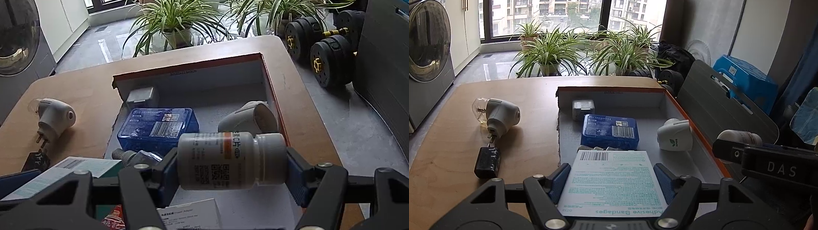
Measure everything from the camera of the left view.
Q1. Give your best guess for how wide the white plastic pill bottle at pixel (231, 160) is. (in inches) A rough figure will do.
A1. Looks like 1 in.

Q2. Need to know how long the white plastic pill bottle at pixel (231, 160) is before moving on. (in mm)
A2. About 47 mm, I think.

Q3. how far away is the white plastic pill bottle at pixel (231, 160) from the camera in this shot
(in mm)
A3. About 114 mm.

